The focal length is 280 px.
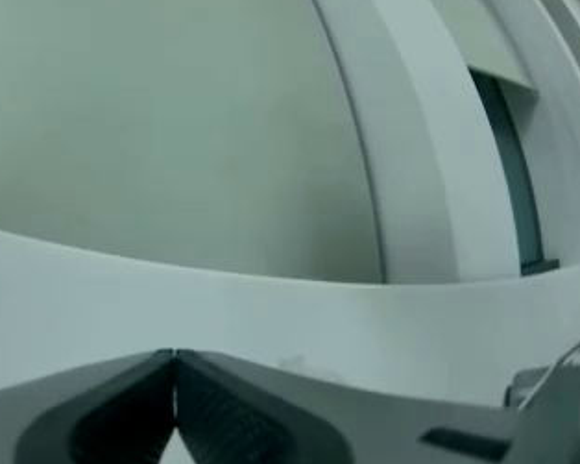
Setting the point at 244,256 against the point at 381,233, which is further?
the point at 381,233

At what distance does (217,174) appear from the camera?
0.502 metres

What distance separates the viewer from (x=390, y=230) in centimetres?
60.1

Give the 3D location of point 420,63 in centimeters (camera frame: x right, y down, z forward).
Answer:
(27.1, -30.8, 50.7)

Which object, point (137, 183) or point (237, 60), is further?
point (237, 60)

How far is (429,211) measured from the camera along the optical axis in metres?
0.503

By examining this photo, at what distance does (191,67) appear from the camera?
1.672 ft

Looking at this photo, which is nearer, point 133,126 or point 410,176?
point 133,126

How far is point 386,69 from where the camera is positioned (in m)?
0.541

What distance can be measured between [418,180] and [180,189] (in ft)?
1.412

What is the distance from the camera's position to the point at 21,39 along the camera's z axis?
35.3cm

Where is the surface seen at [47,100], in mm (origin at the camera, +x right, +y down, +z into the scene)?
(-464, -272, 376)

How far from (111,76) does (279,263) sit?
1.676 ft

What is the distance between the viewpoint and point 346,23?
0.615 meters

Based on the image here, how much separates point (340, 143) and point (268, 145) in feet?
0.548

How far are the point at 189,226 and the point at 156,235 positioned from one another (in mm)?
62

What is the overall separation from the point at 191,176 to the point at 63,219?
0.251 meters

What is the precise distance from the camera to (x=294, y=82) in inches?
23.61

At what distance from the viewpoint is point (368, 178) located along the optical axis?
0.637 metres

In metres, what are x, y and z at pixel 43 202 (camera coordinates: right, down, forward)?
(-0.429, -0.050, 0.361)

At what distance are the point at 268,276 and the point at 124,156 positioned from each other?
0.350 m
